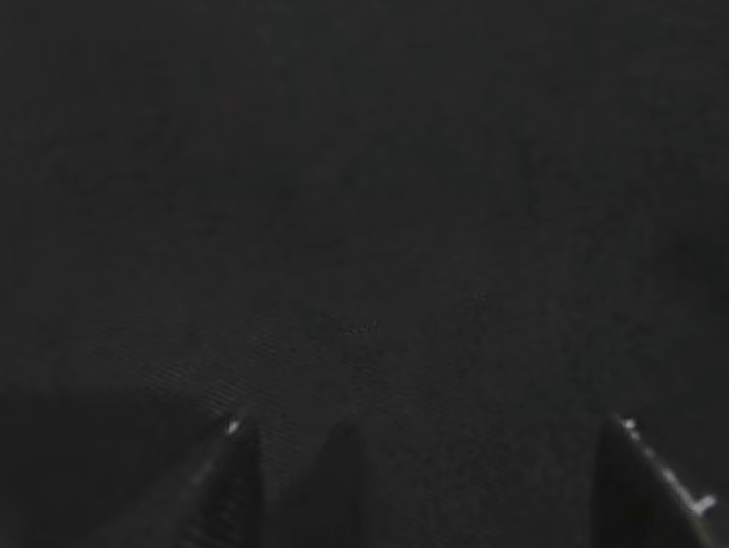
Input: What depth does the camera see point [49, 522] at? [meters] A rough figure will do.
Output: 0.26 meters.
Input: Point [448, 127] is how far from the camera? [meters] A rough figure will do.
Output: 0.31 meters.
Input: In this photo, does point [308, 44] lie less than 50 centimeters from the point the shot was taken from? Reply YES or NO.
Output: YES.
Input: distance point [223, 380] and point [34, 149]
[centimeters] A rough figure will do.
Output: 12 centimeters.
